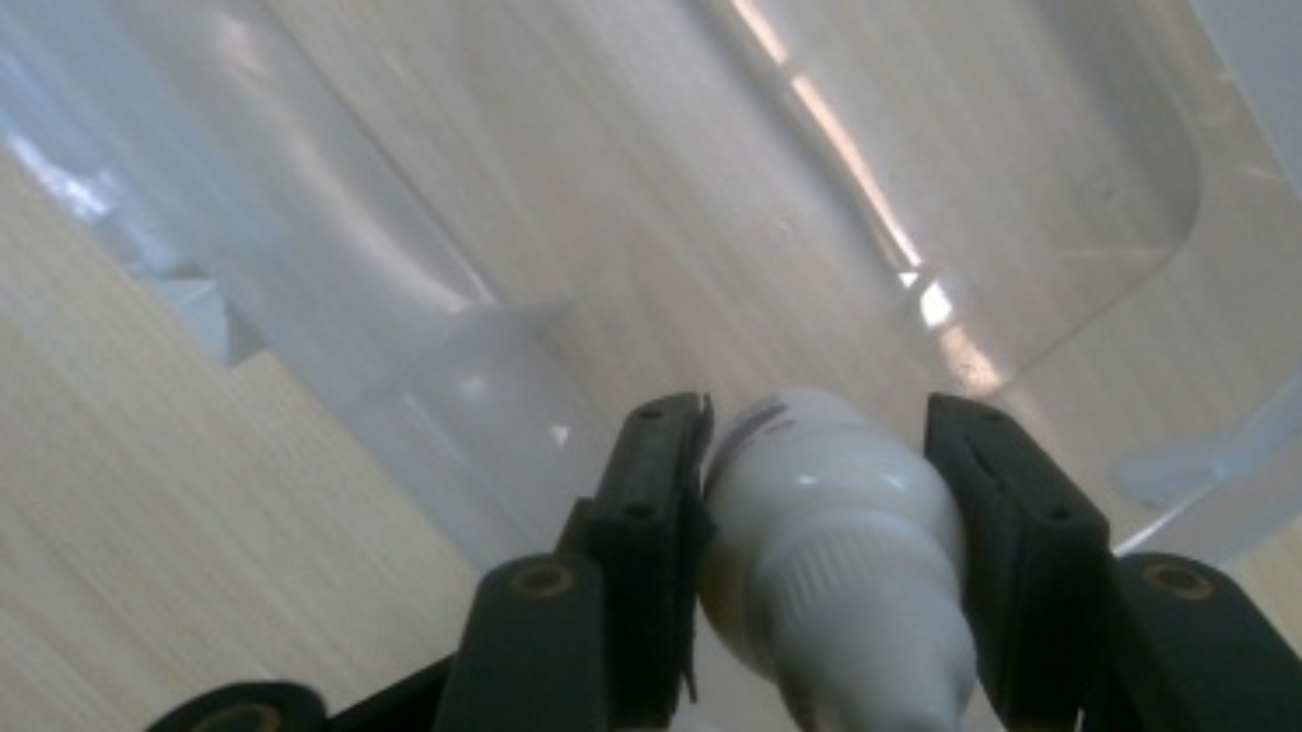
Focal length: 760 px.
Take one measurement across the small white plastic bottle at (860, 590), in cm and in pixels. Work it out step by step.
Real span ≈ 2.9 cm
Opposite edges: (701, 590), (964, 590)
Span in the image = 964 - 701 = 263 px
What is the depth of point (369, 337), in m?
0.206
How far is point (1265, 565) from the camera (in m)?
0.240
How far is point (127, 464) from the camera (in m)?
0.208
